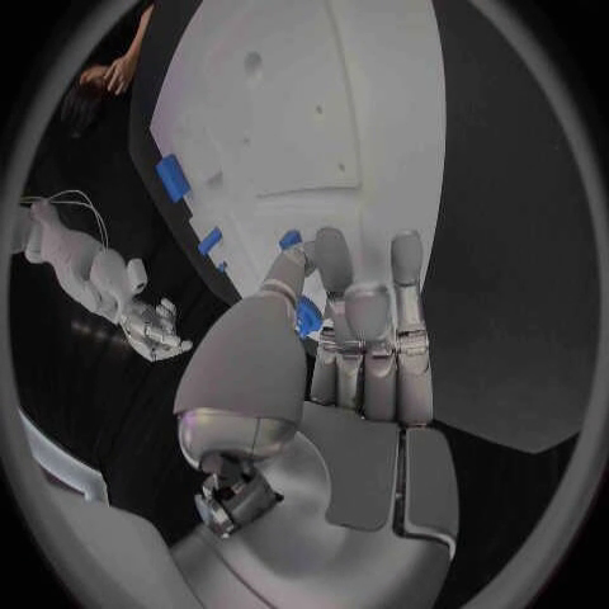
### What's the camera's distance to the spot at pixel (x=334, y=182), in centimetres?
10.1 centimetres

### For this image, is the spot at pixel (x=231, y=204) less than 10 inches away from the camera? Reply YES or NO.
YES

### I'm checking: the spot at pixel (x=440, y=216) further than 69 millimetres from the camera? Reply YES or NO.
YES

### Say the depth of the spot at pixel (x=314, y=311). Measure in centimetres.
21.9 centimetres

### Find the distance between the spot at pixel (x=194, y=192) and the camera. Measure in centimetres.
21.9 centimetres

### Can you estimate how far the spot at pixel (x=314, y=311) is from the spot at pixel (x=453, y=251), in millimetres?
162 millimetres

